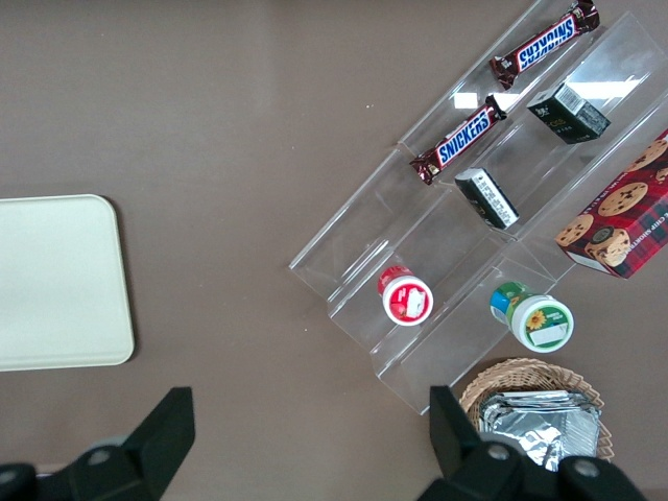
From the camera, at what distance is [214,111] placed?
569 mm

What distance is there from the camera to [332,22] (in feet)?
1.804

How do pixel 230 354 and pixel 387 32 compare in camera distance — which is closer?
pixel 387 32

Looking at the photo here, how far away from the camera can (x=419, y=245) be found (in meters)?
0.592

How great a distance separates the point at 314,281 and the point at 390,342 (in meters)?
0.140

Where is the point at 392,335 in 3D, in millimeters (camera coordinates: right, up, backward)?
(72, -121, -565)

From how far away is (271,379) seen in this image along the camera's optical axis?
630 millimetres

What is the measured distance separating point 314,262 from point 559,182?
354 millimetres

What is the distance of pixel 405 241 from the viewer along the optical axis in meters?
0.590

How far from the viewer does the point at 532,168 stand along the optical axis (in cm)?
57.2

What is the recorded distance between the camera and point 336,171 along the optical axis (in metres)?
0.580

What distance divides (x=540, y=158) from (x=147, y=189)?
548 millimetres

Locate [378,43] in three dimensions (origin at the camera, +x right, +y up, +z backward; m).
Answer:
(0.050, 0.272, -0.554)

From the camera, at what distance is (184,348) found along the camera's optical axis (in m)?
0.624

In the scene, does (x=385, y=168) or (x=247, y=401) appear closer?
(x=385, y=168)

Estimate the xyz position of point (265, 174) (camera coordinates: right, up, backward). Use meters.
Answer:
(-0.105, 0.102, -0.581)

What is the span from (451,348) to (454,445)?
1.517 ft

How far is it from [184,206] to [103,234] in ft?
0.402

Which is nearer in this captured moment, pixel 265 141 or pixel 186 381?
pixel 265 141

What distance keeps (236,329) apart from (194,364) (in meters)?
0.086

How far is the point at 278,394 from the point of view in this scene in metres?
0.633
